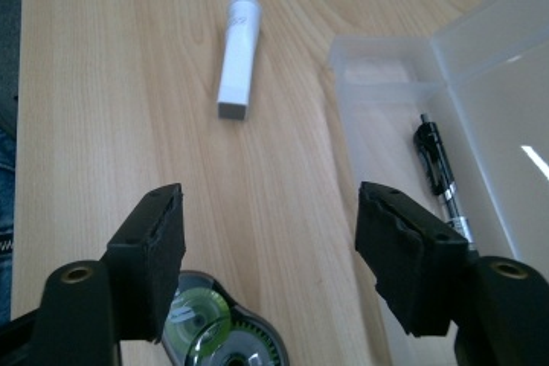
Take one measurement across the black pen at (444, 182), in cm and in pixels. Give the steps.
Physical span ≈ 1.4 cm
Endpoints: (431, 187), (454, 179)
Span in the image = sqrt((454 - 431)^2 + (187 - 179)^2) = 24 px
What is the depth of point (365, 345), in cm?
17.1
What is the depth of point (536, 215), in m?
0.208
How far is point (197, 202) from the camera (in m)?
0.196
